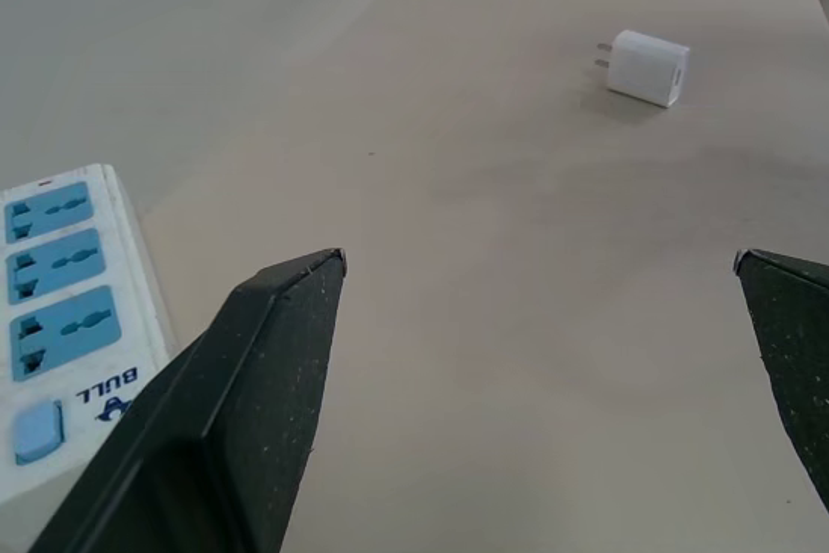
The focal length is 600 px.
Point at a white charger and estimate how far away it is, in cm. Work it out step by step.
Location: (650, 70)
Opposite edges: (604, 56), (684, 80)
Apparent span = √((684 - 604)² + (80 - 56)²) = 84 px
Physical span ≈ 5.3 cm
Distance from the camera = focal length × physical span / apparent span = 600 × 5.3 / 84 = 37.9 cm
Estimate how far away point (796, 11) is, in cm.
52.2
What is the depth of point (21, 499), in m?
0.16
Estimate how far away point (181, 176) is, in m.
0.35
